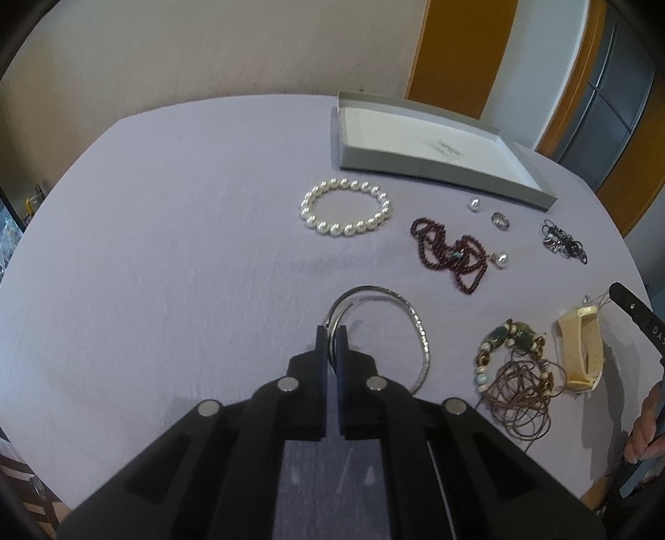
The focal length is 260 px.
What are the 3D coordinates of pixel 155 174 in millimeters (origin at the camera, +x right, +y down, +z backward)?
(-200, -109, -224)

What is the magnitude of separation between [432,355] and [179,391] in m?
0.15

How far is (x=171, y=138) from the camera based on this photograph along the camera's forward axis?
0.27 m

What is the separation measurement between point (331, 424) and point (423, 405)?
72 mm

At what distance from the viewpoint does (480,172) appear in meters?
0.23

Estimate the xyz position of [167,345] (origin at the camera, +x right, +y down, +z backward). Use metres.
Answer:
(-0.103, 0.047, -0.131)

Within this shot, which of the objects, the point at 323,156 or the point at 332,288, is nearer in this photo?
the point at 332,288

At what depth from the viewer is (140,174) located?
0.733 ft

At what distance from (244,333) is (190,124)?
1.118 ft

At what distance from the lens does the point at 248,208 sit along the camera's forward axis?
200 mm

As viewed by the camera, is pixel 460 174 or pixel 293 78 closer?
pixel 460 174

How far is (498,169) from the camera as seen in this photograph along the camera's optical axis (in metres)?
0.30

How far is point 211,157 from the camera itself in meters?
0.24

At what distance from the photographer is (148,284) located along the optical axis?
0.500 ft

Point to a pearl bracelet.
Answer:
(332, 229)

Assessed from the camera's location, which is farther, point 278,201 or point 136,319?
point 278,201

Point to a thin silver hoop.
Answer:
[415, 324]

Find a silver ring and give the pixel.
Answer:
(500, 220)

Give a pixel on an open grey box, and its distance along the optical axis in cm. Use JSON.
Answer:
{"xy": [415, 166], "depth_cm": 23.0}

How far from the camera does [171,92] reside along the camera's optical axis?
34.7 cm

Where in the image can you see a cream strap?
[578, 345]

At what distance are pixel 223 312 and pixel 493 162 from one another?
1.306ft

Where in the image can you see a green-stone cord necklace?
[511,341]
